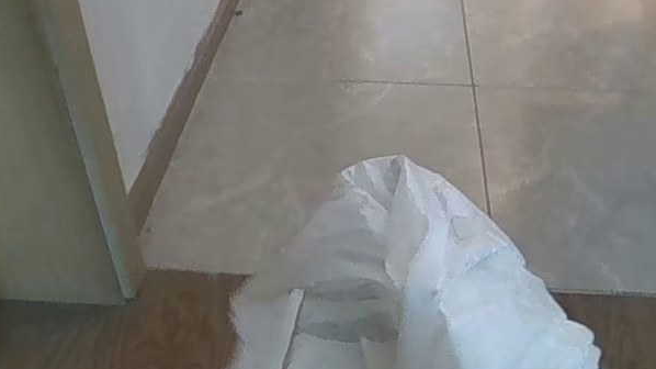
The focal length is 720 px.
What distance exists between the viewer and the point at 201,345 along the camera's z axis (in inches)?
40.03

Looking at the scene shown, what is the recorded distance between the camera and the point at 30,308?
3.524 ft

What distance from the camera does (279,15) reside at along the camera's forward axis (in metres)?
1.879

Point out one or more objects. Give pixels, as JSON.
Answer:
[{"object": "thin white plastic trash bag", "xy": [432, 342]}]

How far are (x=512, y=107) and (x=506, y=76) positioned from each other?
12.9cm

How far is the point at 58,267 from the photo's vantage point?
1.039 m

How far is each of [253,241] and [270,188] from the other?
5.70 inches

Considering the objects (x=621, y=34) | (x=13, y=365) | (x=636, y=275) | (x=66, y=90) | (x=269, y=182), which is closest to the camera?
(x=66, y=90)

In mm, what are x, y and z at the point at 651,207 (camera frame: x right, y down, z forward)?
(565, 41, 1254)

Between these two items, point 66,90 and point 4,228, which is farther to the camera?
point 4,228

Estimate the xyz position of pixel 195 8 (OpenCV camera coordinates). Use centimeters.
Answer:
(-28.9, -38.2, 157.8)

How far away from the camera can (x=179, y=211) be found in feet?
4.118

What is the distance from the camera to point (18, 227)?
3.261ft

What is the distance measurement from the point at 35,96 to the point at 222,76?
78.3 cm

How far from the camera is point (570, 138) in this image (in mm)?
1423

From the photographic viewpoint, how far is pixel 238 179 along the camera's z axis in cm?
132.3

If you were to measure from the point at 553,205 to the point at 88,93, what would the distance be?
796 mm

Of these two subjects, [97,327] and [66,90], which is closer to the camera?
[66,90]
